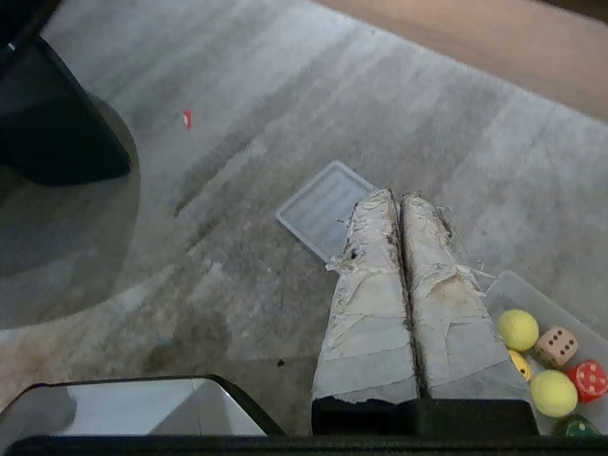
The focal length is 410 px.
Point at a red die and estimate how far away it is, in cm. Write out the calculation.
Location: (589, 377)
Edges: (575, 387), (605, 372)
Apparent span = sqrt((605 - 575)^2 + (387 - 372)^2) = 34 px
True span: about 4.9 cm
Depth = focal length * true span / apparent span = 410 * 4.9 / 34 = 59.1 cm
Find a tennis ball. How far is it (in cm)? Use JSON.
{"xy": [516, 325], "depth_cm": 62.7}
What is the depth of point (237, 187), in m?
0.888
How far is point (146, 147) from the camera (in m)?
0.977
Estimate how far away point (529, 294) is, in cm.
64.6
